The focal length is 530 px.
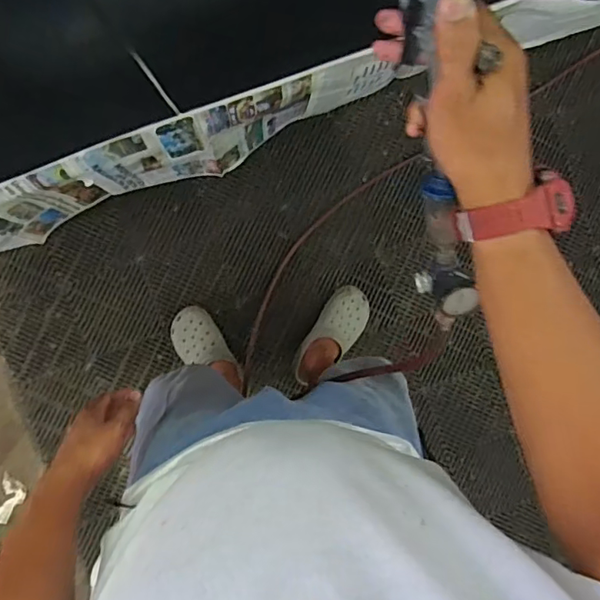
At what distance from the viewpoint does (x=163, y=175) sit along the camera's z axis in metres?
1.263

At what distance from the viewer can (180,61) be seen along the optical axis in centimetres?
82.6

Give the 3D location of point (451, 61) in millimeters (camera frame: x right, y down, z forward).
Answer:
(91, -145, 304)

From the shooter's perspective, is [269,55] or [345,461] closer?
[345,461]

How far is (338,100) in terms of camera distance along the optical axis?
123.7cm

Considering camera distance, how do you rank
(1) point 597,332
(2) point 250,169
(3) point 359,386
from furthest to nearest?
(2) point 250,169, (3) point 359,386, (1) point 597,332

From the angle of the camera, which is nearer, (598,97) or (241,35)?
(241,35)

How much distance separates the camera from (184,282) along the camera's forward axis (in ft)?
4.679

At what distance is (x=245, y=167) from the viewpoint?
4.412 feet

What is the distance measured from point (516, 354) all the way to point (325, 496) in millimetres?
159

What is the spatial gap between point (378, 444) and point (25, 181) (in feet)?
2.878

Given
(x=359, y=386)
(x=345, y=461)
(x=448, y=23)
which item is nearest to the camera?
(x=448, y=23)

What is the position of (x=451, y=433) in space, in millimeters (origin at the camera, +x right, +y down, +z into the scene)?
(413, 358, 1489)

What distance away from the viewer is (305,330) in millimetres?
1442

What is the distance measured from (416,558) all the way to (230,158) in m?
1.075

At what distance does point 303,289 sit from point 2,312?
2.579 feet

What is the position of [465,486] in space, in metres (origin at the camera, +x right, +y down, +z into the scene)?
(0.449, 0.497, 1.490)

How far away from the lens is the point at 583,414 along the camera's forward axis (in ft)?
1.072

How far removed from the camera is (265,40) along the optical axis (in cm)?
87.9

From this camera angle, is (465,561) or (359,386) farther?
(359,386)

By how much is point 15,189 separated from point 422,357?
3.538 ft

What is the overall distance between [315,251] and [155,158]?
1.654ft

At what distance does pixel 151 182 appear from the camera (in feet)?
4.218
